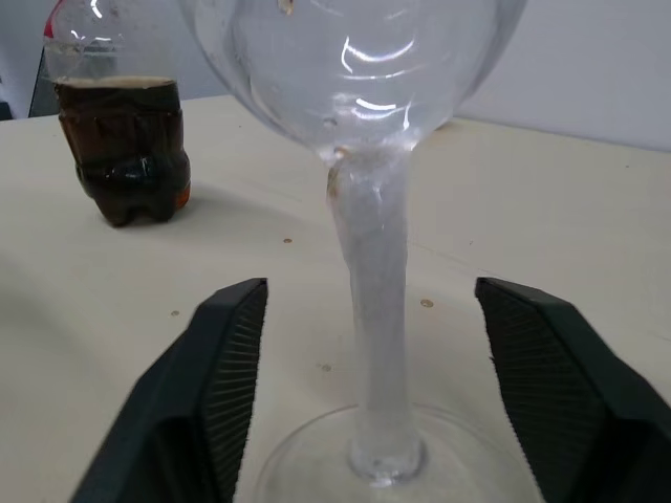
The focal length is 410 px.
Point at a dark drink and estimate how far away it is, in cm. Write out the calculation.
Pixel: (123, 147)
Endpoints: (115, 78), (134, 218)
Apparent size = sqrt((134 - 115)**2 + (218 - 78)**2) = 141 px
True size ~ 8.0 cm
Depth = focal length * true size / apparent size = 410 * 8.0 / 141 = 23.3 cm
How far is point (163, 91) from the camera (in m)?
0.239
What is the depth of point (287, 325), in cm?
15.1
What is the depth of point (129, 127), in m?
0.231
